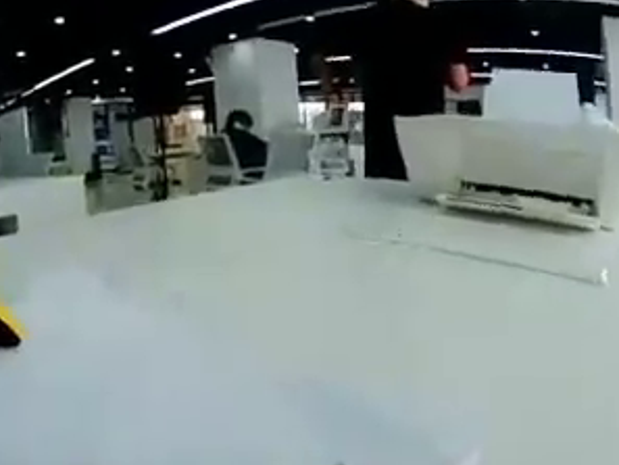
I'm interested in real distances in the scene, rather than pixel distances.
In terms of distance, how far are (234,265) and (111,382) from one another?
0.684 feet

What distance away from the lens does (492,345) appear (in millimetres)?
240

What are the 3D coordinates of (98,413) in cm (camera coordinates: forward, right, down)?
(16.4, -8.9, 7.9)

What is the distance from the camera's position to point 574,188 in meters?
0.627

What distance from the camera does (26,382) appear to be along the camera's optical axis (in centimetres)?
18.0

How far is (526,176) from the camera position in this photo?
0.670m

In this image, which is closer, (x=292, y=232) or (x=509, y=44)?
(x=292, y=232)

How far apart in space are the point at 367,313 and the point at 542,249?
11.33 inches

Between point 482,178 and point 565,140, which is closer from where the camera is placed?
point 565,140

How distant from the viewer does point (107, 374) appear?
19.7 centimetres

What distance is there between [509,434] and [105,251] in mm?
434

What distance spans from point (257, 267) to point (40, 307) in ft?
0.616

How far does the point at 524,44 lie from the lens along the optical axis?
5.281m

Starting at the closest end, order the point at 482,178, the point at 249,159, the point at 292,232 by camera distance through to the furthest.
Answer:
the point at 292,232, the point at 482,178, the point at 249,159

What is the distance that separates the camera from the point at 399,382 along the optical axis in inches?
7.94

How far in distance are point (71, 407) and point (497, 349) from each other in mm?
229

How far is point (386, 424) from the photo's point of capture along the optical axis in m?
0.168

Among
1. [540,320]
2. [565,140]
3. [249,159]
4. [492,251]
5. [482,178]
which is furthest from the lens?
[249,159]

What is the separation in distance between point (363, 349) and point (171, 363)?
4.11 inches

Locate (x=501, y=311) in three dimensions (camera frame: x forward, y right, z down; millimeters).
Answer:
(288, 139, 51)

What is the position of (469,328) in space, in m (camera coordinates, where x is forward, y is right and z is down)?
(0.261, 0.104, 0.057)

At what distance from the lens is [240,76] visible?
5.823 metres
